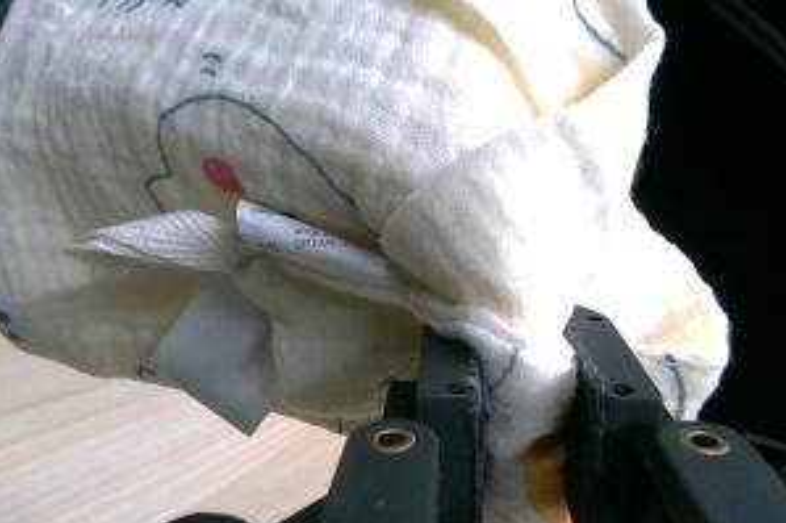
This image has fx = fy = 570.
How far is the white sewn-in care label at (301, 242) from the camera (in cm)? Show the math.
Actual size ≈ 2.8 cm
Edges: (238, 219), (406, 281)
Size in the image = √((406 − 238)² + (281 − 219)²) = 179 px
Distance from the camera = focal length × actual size / size in the image = 570 × 2.8 / 179 = 8.9 cm
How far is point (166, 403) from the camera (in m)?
0.304
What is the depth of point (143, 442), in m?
0.283
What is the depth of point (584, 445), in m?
0.082
